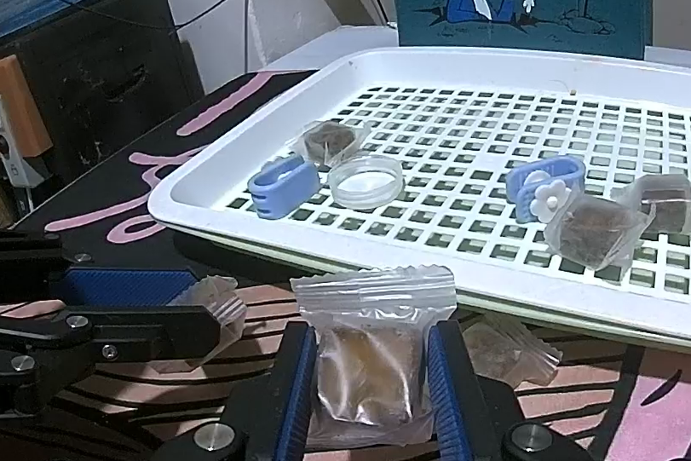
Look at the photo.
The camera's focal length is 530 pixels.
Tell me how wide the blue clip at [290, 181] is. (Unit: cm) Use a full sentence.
A grasp on the blue clip at [290, 181] requires a jaw opening of about 3.8 centimetres.
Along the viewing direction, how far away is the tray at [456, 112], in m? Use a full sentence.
The range from the camera to the tray at [456, 112] is 0.357 metres.
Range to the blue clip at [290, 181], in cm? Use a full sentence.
From where the picture was taken, the blue clip at [290, 181] is about 27.6 centimetres away.
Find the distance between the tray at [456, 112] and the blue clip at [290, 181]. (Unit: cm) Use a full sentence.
The distance of the tray at [456, 112] from the blue clip at [290, 181] is about 14.1 centimetres.
